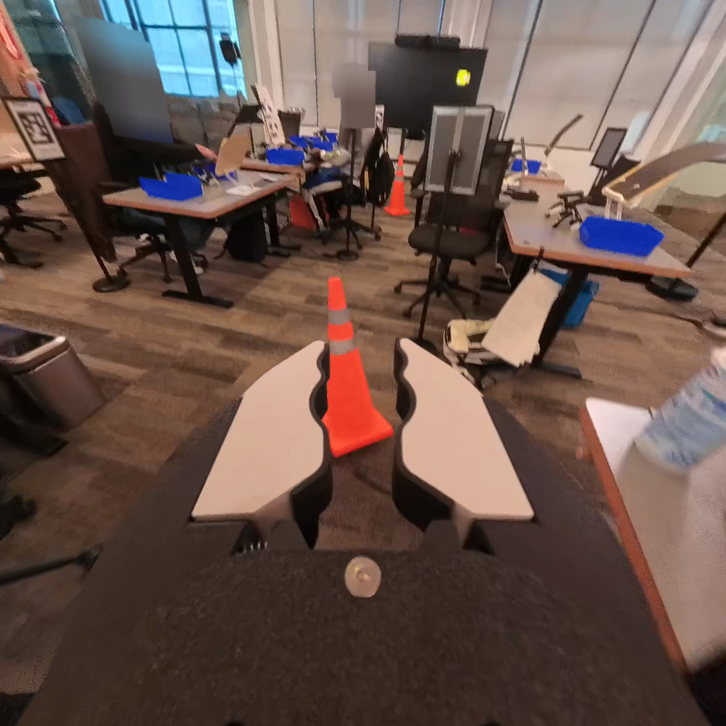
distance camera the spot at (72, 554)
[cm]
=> About 103.0 cm
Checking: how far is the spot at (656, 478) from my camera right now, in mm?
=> About 495 mm
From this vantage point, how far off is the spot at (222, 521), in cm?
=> About 6.2 cm
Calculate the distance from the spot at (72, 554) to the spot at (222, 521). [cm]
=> About 149.1 cm
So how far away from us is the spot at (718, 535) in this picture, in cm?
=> About 43.1 cm
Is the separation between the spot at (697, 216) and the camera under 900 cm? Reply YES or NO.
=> YES
